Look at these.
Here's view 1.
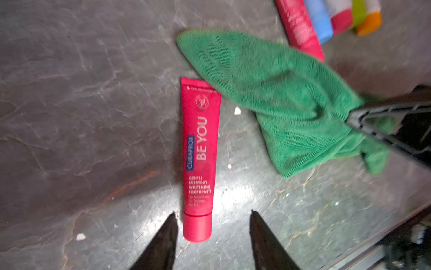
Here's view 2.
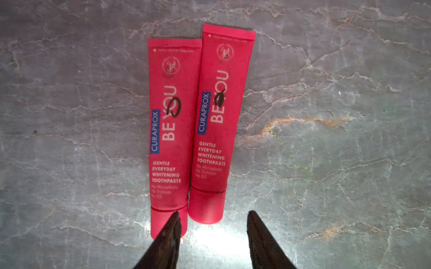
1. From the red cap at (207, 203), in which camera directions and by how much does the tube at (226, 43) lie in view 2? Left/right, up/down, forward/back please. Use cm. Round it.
2 right; 12 up; 2 forward
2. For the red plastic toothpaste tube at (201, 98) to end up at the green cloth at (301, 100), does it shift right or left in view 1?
right
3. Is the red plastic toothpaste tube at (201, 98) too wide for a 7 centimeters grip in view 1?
No
